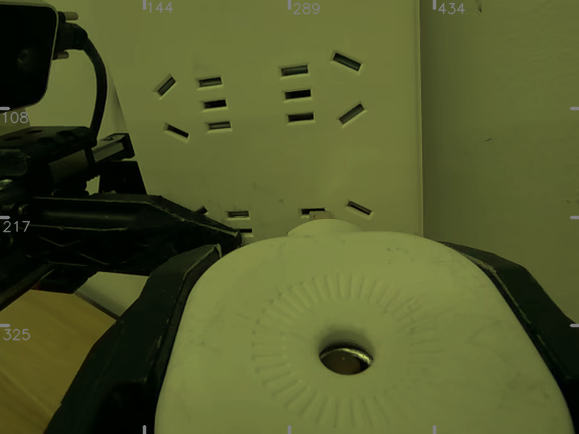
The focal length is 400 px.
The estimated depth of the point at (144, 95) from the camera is 0.13 m.
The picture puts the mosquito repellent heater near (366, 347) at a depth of 0.07 m.
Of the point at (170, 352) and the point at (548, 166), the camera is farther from the point at (548, 166).
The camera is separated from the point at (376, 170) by 0.13 m.
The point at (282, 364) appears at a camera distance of 0.06 m.
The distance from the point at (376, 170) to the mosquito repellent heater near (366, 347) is 0.07 m.
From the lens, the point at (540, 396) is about 0.06 m away.
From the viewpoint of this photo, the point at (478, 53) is 0.12 m away.
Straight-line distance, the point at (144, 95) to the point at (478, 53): 0.11 m.
